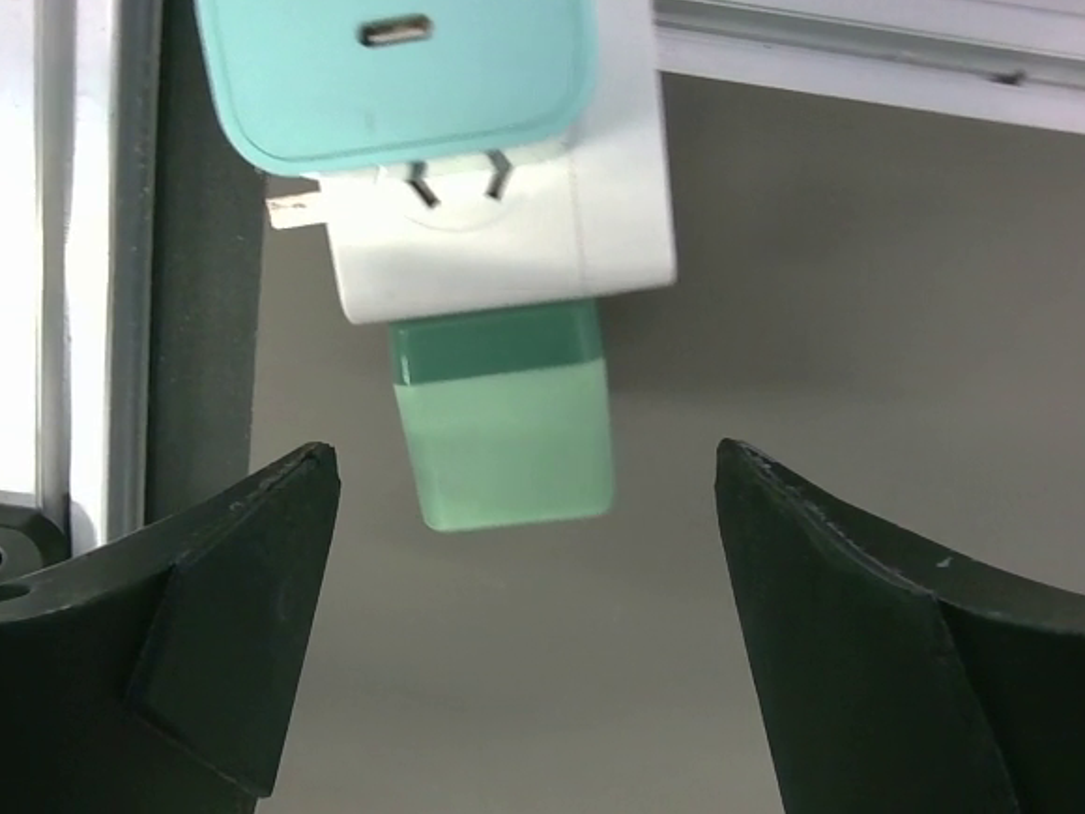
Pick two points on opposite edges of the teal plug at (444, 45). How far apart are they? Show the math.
True span ≈ 4.2 cm
Edges: (204, 45), (595, 45)
Apparent span = 595 - 204 = 391 px
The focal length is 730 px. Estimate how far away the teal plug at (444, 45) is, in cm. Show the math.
Distance = focal length * true span / apparent span = 730 * 4.2 / 391 = 7.8 cm
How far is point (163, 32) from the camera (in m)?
0.18
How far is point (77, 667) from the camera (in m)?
0.07
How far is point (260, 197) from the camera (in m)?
0.19
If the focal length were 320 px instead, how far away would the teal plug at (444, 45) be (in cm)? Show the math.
Distance = focal length * true span / apparent span = 320 * 4.2 / 391 = 3.4 cm
